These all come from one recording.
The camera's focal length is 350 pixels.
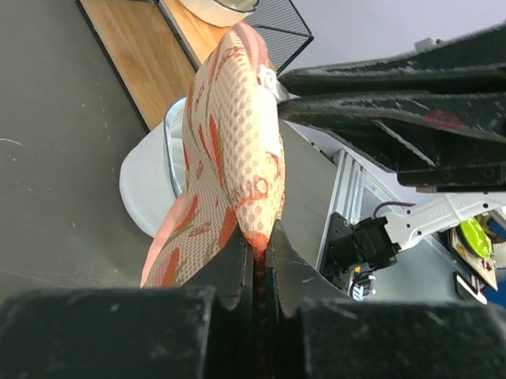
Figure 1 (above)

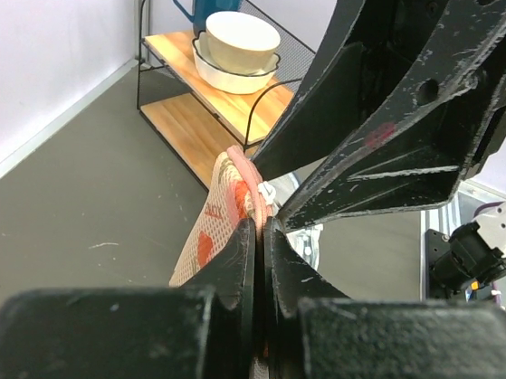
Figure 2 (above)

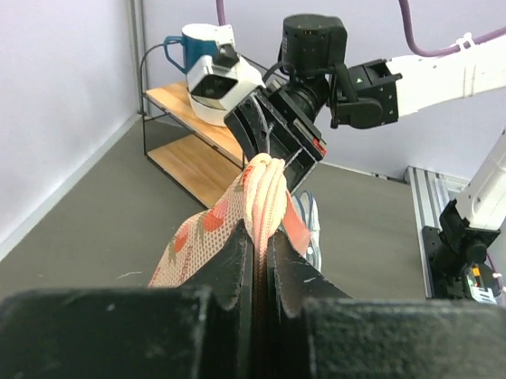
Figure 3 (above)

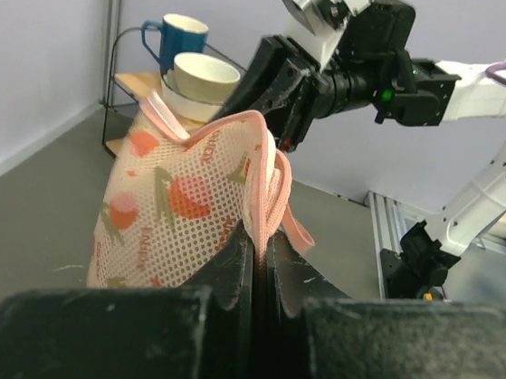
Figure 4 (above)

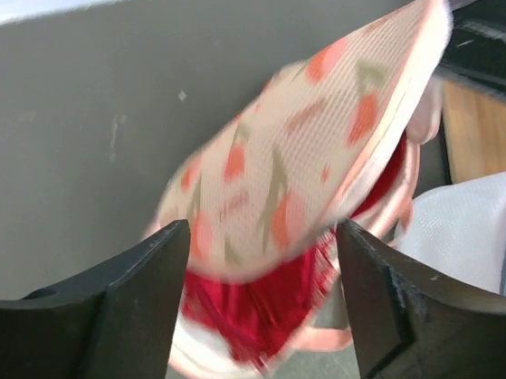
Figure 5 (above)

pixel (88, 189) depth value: 12.1 inches
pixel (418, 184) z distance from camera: 16.5 inches
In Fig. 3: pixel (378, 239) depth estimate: 28.2 inches
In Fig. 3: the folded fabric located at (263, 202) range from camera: 5.1 inches
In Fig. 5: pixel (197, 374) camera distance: 10.5 inches
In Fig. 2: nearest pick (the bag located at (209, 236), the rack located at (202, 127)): the bag
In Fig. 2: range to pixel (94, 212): 22.1 inches
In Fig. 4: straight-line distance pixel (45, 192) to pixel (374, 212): 27.8 inches
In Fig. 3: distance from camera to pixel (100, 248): 24.3 inches
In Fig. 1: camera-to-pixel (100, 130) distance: 20.5 inches
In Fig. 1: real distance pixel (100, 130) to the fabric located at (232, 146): 18.3 inches
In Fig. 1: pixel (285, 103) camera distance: 5.3 inches
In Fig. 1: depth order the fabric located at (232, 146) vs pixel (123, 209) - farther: pixel (123, 209)
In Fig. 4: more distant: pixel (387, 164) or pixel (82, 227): pixel (387, 164)
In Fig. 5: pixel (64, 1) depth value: 13.5 inches
